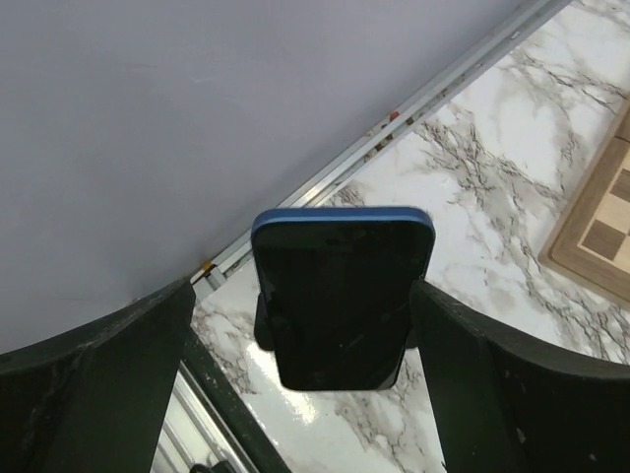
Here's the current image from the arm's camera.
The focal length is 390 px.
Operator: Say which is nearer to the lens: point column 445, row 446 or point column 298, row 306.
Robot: Point column 445, row 446.
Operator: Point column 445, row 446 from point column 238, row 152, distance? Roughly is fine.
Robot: 28 centimeters.
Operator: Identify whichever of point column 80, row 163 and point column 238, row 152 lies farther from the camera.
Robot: Point column 238, row 152.
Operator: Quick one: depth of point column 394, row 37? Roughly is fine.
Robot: 35 centimeters.
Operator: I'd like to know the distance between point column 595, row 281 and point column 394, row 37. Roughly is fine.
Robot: 29 centimeters.
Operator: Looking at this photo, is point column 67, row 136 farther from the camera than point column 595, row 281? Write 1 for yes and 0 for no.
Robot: 0
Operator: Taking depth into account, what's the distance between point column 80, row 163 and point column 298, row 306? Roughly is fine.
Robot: 17 centimeters.
